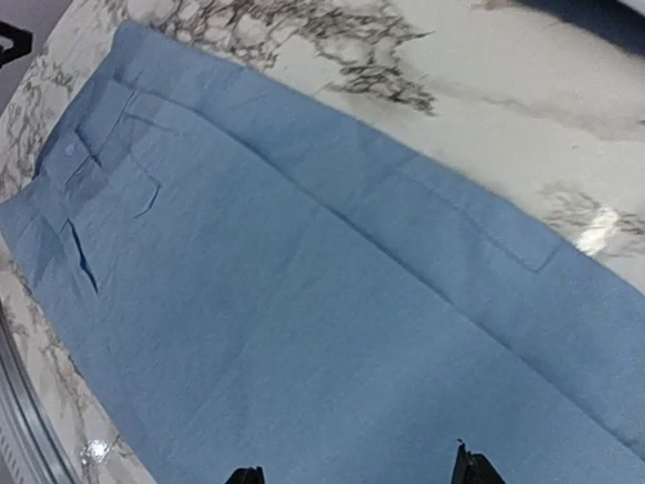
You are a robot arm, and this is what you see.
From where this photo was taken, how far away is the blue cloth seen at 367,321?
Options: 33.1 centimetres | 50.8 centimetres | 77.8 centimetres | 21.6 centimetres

21.6 centimetres

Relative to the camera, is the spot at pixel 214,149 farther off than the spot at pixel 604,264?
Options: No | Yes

Yes

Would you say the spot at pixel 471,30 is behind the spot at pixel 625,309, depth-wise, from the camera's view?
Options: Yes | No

Yes

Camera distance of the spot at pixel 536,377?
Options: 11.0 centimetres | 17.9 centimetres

17.9 centimetres

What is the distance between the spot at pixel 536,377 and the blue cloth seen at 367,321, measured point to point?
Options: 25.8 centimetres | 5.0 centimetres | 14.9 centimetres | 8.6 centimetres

8.6 centimetres

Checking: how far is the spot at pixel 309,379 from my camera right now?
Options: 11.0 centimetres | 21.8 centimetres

21.8 centimetres

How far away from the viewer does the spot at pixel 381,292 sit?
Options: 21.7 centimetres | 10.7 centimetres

21.7 centimetres

